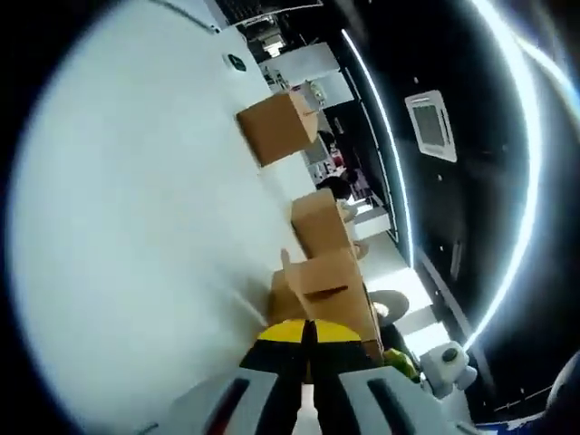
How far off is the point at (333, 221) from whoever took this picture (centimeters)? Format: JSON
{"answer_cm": 32.2}
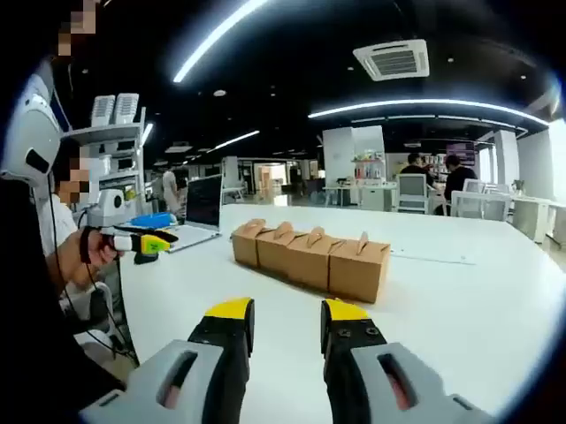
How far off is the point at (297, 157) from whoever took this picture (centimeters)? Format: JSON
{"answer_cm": 525.1}
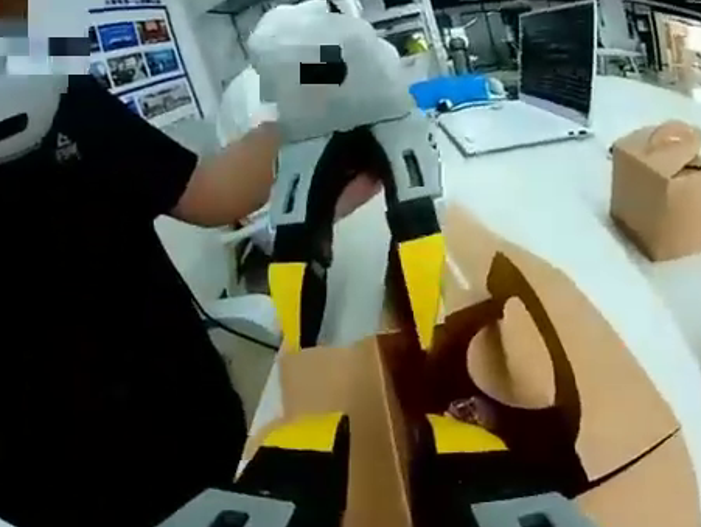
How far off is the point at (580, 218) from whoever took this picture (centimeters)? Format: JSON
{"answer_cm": 30.8}
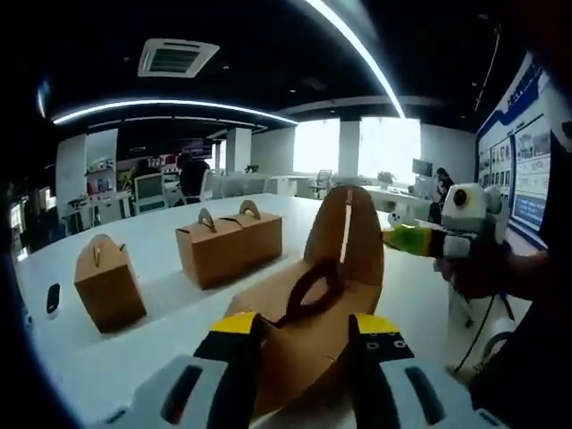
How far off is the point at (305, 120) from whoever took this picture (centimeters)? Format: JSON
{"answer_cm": 492.9}
